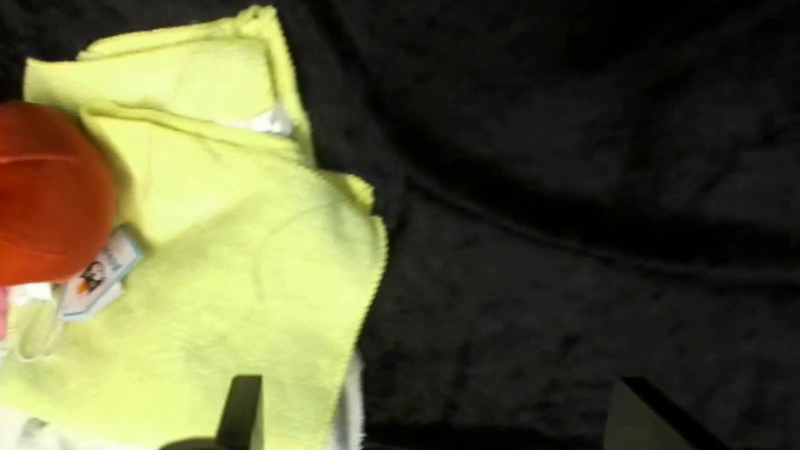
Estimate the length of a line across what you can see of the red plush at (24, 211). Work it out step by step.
True size ≈ 7.6 cm
Endpoints: (17, 283), (36, 104)
Apparent size = √((36 - 17)² + (283 - 104)²) = 180 px
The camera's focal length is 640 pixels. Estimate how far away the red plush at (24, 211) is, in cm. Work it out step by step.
Depth = focal length × true size / apparent size = 640 × 7.6 / 180 = 27.0 cm
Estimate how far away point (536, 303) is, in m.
0.311
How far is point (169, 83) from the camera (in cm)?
27.6
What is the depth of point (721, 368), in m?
0.306
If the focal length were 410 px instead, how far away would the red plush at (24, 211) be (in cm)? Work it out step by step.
Depth = focal length × true size / apparent size = 410 × 7.6 / 180 = 17.3 cm
